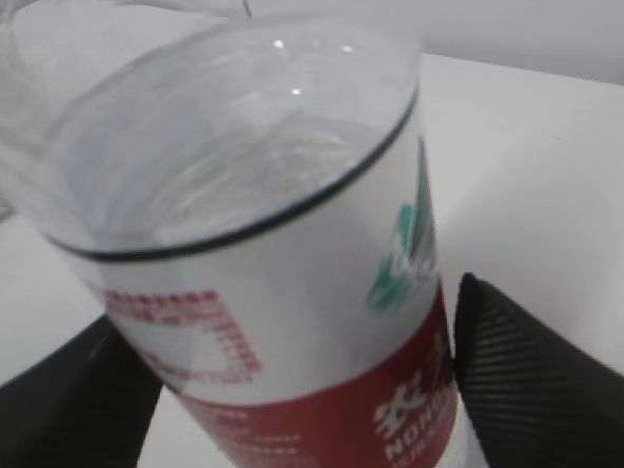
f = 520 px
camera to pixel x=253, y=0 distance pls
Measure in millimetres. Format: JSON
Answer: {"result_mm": 425}
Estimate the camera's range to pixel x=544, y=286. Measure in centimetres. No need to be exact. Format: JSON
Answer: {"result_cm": 19}
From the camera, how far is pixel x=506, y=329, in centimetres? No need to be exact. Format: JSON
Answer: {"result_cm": 9}
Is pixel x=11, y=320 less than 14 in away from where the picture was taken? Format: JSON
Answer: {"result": true}
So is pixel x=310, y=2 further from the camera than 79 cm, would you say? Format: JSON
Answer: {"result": false}
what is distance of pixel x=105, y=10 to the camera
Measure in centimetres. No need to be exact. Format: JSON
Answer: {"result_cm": 55}
